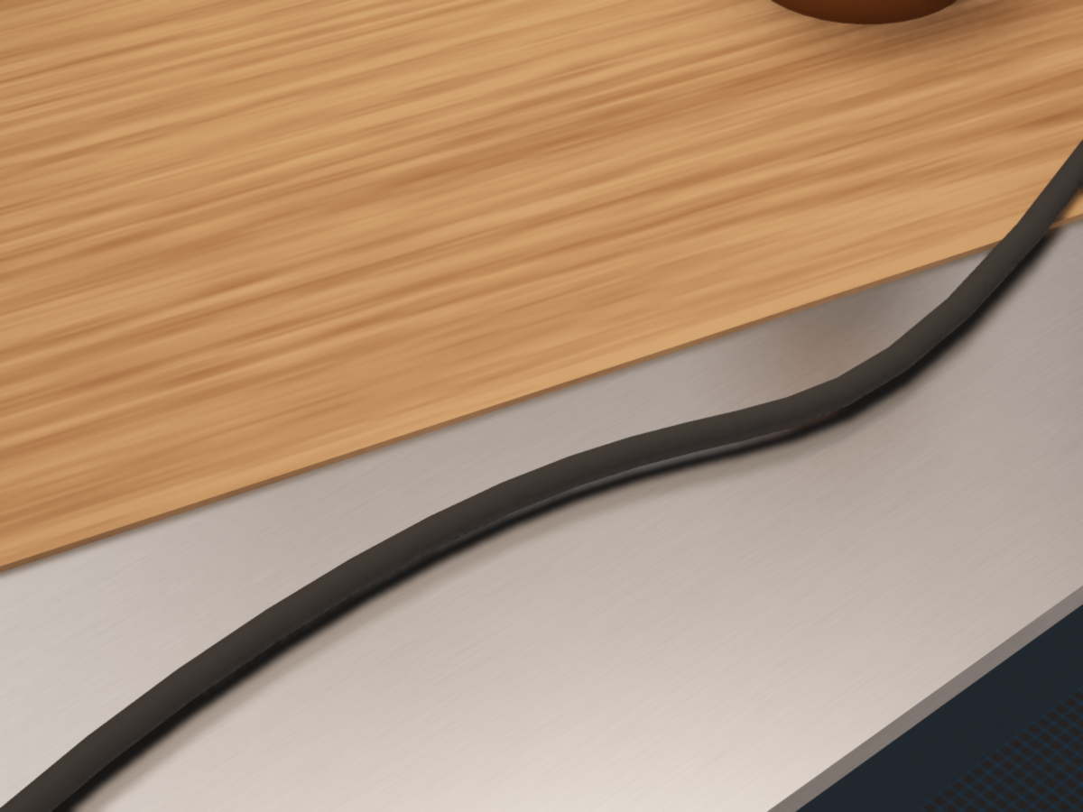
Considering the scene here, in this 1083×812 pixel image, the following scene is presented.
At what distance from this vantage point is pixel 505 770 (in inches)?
16.18

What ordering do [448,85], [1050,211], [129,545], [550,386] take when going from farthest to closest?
[448,85], [1050,211], [550,386], [129,545]

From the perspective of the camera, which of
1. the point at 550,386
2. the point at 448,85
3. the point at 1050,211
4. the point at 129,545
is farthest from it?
the point at 448,85

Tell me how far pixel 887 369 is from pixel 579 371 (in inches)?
2.42

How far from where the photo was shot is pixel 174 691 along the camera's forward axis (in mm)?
416

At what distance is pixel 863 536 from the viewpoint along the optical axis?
45.4 centimetres

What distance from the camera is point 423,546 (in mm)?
446

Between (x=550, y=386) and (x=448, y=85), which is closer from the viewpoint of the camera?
(x=550, y=386)

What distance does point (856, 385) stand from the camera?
0.478m

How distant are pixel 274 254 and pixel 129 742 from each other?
144mm

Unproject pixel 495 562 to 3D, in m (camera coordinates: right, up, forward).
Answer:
(-0.009, -0.029, 0.450)

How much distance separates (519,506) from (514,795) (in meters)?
0.068

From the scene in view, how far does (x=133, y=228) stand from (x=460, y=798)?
179 millimetres

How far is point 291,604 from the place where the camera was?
1.416 feet

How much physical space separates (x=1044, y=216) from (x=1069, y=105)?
0.054 m

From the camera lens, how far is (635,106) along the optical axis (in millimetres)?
566

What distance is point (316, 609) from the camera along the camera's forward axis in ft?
1.423

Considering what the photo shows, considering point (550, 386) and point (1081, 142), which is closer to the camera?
point (550, 386)

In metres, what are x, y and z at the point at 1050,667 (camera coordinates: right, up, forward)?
(0.093, -0.048, 0.447)

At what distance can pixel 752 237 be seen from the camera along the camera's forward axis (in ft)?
1.724

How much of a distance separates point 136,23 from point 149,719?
0.239m

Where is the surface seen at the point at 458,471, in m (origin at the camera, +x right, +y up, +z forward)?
(-0.016, -0.013, 0.470)

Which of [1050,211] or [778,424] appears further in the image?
[1050,211]
